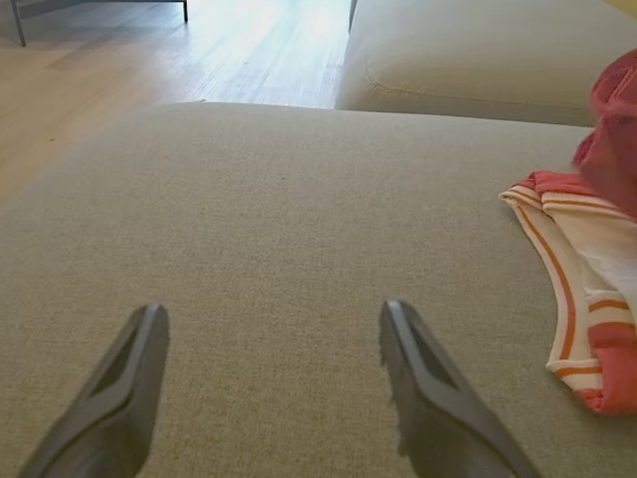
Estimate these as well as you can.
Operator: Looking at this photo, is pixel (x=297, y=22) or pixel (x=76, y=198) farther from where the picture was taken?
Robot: Pixel (x=297, y=22).
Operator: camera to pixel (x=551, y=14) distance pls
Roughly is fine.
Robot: About 101 centimeters.
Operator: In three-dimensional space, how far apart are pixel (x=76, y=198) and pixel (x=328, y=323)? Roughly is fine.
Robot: About 21 centimeters.
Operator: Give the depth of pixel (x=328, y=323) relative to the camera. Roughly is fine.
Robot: About 26 centimeters.
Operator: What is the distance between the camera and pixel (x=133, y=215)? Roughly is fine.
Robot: About 33 centimeters.
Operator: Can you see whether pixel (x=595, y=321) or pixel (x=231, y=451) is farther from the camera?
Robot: Pixel (x=595, y=321).
